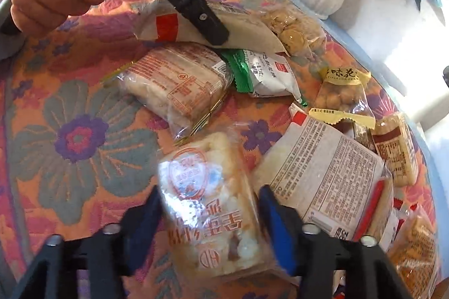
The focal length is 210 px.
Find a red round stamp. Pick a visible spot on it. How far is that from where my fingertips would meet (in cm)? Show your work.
Where the fingertips would meet: at (212, 195), depth: about 12.9 cm
Red round stamp: at (188, 174), depth: about 10.4 cm
Ahead = object depth - fingertip depth = 10.4 - 12.9 = -2.5 cm
Right of the fingertips: about -1.2 cm
Down from the fingertips: about -1.8 cm
Straight-line distance = sqrt(ahead^2 + right^2 + down^2) = sqrt((-2.5)^2 + (-1.2)^2 + (-1.8)^2) = 3.3 cm
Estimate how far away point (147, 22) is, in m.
0.135
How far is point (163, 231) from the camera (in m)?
0.119
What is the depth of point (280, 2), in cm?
27.1
